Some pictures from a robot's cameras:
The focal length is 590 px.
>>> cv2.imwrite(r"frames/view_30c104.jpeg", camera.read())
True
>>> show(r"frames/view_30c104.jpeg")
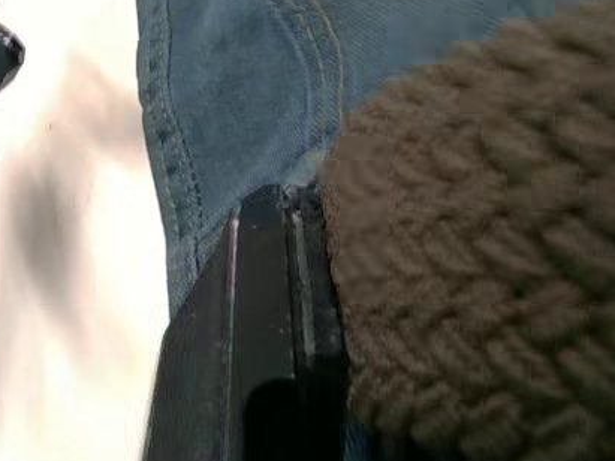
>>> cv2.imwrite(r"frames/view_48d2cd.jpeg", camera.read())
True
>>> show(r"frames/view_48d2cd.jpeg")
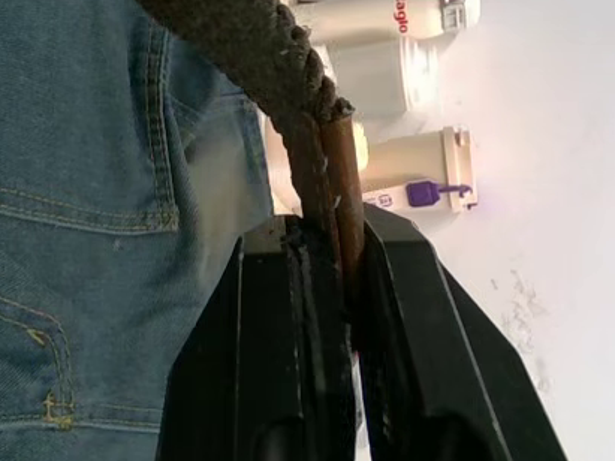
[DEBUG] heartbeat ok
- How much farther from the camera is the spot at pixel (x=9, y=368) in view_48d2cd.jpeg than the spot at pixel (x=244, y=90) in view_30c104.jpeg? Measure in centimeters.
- 4.9cm
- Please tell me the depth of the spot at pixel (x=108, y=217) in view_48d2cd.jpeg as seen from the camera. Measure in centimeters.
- 27.6cm
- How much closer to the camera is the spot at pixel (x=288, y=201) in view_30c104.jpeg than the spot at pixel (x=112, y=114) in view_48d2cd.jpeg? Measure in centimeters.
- 21.0cm
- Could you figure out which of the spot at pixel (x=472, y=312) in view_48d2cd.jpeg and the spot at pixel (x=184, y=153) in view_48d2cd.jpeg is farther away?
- The spot at pixel (x=184, y=153) in view_48d2cd.jpeg
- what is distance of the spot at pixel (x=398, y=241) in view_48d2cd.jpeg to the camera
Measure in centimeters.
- 7.8cm
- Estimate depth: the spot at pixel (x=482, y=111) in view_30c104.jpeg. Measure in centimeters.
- 5.8cm
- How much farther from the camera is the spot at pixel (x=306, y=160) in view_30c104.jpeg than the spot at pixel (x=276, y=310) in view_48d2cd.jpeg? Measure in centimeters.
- 6.7cm
